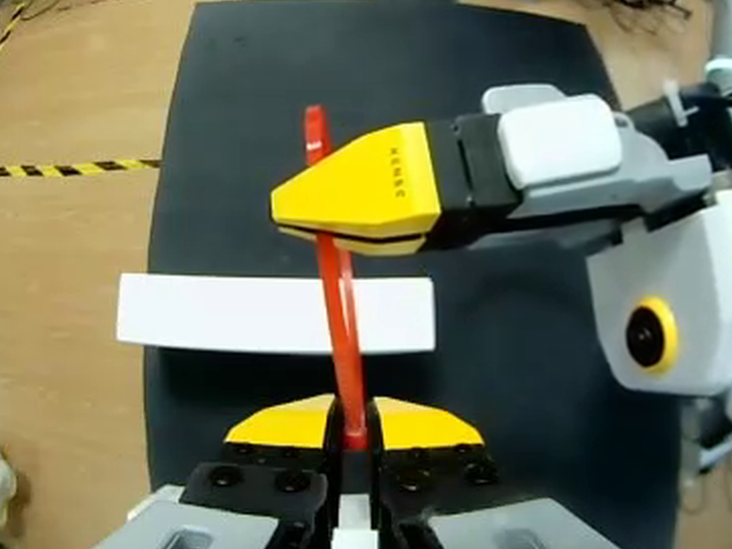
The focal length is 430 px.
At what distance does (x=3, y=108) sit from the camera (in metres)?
1.270

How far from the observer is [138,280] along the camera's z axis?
34.4 cm

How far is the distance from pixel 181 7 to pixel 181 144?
145.6 cm

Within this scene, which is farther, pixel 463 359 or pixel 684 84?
pixel 684 84

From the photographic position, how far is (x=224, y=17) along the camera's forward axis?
1.776 feet

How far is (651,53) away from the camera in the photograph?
65.97 inches

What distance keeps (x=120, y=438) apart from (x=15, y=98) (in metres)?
1.481

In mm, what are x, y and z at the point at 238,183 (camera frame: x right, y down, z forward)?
(-152, -106, 488)

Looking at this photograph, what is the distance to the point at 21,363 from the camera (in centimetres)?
109.2

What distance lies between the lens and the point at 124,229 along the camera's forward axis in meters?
1.227

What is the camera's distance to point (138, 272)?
1.204 meters

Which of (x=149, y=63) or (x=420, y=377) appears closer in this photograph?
(x=420, y=377)

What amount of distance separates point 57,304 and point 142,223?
0.416 meters

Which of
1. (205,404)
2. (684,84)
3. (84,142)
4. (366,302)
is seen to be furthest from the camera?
(684,84)

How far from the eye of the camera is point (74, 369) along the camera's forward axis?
1.115 metres

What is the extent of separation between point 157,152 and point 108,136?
232mm

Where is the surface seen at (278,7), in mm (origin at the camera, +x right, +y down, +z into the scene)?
(-135, -405, 554)
